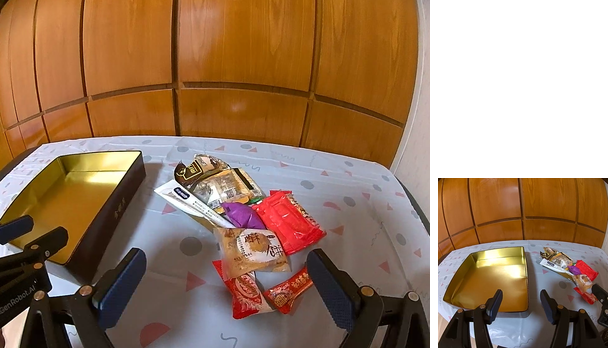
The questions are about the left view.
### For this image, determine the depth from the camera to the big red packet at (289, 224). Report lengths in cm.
About 25.8 centimetres

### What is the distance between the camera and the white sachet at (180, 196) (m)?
About 0.306 metres

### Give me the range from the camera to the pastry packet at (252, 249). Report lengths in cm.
About 21.9 centimetres

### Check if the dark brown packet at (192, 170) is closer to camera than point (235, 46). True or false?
True

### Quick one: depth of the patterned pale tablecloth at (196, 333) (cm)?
About 14.9 centimetres

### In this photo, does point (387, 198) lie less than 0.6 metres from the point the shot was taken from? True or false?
True

